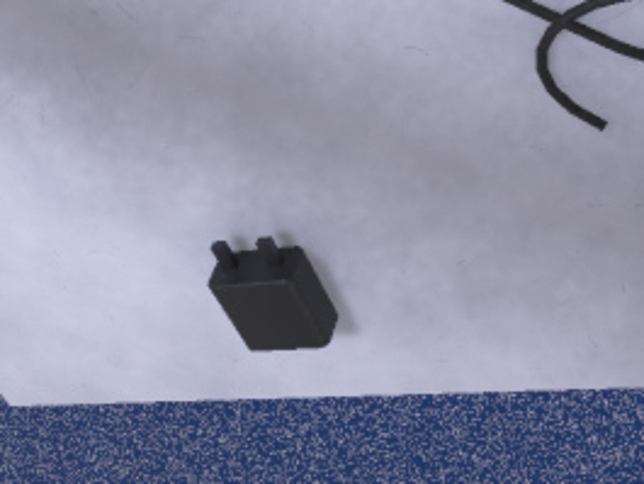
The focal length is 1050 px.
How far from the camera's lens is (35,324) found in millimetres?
555

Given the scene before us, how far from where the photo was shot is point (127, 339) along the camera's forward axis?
54.3 centimetres

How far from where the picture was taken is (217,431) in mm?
2148

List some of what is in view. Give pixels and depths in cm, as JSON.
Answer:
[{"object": "charger", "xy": [273, 297], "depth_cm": 45.2}]

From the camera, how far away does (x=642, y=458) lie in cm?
185.2

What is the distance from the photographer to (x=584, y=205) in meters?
0.396
